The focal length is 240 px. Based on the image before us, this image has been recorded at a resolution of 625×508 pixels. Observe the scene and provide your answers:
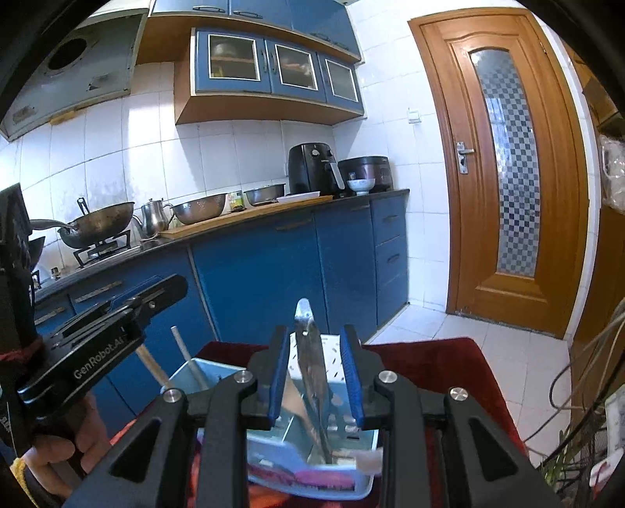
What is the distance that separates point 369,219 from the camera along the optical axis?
112.9 centimetres

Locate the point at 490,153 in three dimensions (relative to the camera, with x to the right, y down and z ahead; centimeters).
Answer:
(92.4, -61.6, 88.5)

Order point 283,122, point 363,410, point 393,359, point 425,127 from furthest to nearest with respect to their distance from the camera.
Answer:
1. point 283,122
2. point 425,127
3. point 393,359
4. point 363,410

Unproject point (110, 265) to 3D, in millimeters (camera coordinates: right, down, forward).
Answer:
(-494, -16, 428)

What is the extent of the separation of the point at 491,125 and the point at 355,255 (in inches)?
41.26

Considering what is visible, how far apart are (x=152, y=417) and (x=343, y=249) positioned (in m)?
1.000

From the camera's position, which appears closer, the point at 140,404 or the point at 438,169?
the point at 140,404

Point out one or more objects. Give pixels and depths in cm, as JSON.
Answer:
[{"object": "chopsticks", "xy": [190, 361], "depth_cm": 21.6}]

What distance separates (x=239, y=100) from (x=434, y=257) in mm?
1382

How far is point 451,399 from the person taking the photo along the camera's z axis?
2.49 inches

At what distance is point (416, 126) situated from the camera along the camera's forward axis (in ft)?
3.704

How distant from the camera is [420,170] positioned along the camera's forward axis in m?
1.235

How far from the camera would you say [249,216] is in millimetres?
683

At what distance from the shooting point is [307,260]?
0.892 m

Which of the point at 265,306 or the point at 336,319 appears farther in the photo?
the point at 336,319

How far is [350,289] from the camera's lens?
1.110 meters

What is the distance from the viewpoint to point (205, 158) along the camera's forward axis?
1013 millimetres

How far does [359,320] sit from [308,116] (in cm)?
123.7
